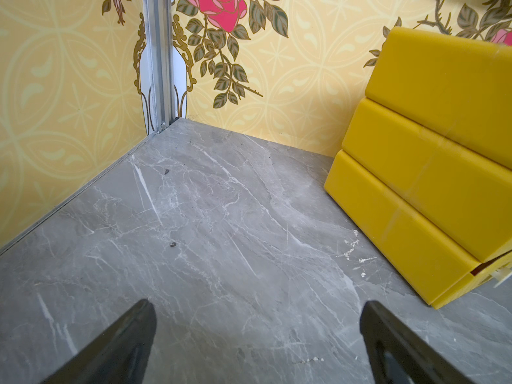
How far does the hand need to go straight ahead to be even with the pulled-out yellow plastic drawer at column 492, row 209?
approximately 9.4 cm
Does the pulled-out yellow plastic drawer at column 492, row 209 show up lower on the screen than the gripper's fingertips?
no
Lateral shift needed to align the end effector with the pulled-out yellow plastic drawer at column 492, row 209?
right by 20.1 cm
